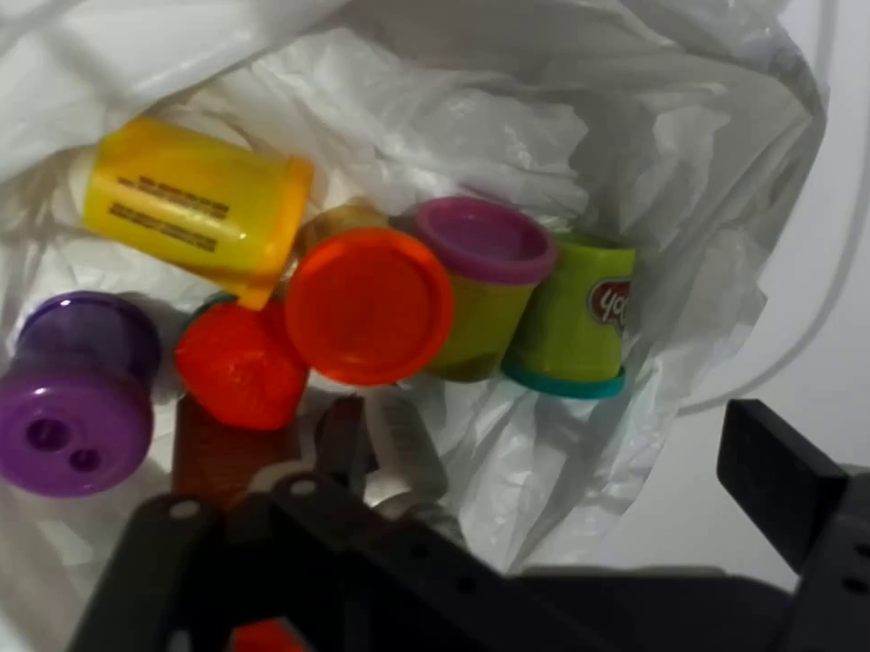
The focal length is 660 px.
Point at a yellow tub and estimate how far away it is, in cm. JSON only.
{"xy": [186, 205], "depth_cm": 18.1}
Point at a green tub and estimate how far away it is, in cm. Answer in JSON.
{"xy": [571, 311], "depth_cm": 23.4}
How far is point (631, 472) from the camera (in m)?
0.250
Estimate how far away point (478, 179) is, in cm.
24.0
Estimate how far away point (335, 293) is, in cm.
19.4
